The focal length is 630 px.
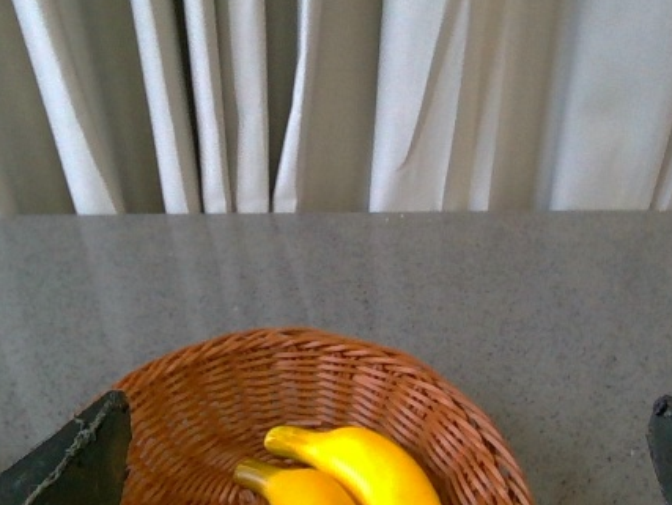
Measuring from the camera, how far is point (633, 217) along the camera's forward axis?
0.634 metres

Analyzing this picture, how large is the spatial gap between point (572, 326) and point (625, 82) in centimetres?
23.7

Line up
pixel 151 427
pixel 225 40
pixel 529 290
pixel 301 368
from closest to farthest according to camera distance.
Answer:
pixel 151 427, pixel 301 368, pixel 529 290, pixel 225 40

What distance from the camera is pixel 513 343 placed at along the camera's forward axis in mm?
470

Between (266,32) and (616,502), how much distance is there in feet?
1.513

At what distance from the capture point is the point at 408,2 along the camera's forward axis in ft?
1.707

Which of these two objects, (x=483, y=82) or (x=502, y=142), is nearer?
(x=483, y=82)

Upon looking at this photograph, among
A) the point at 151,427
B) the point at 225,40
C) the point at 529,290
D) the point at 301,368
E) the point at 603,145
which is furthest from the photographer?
the point at 603,145

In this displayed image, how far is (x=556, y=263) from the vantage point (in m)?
0.564

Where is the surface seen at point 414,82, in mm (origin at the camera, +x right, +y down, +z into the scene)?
(69, -150, 557)

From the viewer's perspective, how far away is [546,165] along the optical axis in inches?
25.38

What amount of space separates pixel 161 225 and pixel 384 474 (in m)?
0.408

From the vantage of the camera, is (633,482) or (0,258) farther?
(0,258)

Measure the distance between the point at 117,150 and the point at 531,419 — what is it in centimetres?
47.7

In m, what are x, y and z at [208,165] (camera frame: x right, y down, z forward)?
(-0.127, -0.086, 0.628)

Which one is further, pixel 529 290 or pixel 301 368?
pixel 529 290

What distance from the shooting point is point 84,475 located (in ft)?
0.266

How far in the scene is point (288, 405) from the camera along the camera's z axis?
38.2 cm

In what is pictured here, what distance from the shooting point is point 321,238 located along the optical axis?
61.1 cm

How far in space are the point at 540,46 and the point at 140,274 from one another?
0.417 metres

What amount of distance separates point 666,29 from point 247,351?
440mm

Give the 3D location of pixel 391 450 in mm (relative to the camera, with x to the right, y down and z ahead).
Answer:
(29, 105, 327)

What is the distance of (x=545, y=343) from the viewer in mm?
469
